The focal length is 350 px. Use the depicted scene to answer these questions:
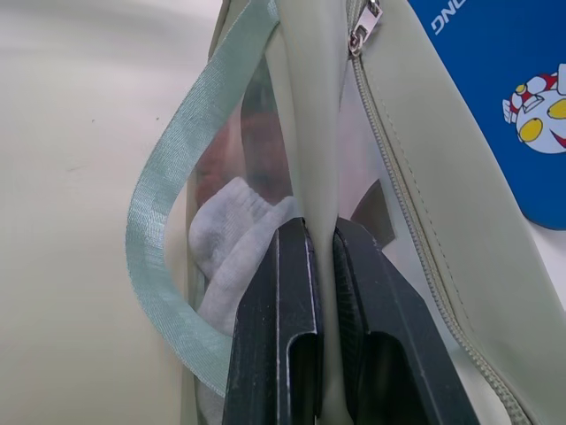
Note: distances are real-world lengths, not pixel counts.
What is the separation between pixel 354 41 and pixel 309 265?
7.6 centimetres

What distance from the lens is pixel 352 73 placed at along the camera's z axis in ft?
0.350

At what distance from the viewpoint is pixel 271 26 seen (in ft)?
0.355

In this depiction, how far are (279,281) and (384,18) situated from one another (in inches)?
3.74

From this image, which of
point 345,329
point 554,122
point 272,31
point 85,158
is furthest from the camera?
point 554,122

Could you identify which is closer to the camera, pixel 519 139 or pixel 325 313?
pixel 325 313

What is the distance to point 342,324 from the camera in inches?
2.65

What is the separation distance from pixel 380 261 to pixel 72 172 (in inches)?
8.32

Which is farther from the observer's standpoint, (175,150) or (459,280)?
(175,150)

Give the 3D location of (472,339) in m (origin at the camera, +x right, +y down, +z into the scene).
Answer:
(0.047, 0.031, 0.083)

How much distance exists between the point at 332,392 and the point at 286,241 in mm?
31

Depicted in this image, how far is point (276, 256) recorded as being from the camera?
0.071m

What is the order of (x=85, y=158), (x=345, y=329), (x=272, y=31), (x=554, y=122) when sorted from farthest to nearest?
(x=554, y=122), (x=85, y=158), (x=272, y=31), (x=345, y=329)

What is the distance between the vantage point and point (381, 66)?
109mm

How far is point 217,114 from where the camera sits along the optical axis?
0.131 meters

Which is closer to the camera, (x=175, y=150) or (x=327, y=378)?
(x=327, y=378)

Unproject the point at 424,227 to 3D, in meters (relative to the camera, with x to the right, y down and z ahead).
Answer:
(0.040, 0.004, 0.094)

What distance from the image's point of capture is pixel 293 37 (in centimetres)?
9.2

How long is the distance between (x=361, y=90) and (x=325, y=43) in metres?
0.021

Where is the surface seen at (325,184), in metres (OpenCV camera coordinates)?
(0.011, -0.007, 0.084)

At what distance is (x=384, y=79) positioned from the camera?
108 millimetres

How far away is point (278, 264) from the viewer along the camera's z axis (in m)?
0.070

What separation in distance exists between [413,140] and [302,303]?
0.065 m
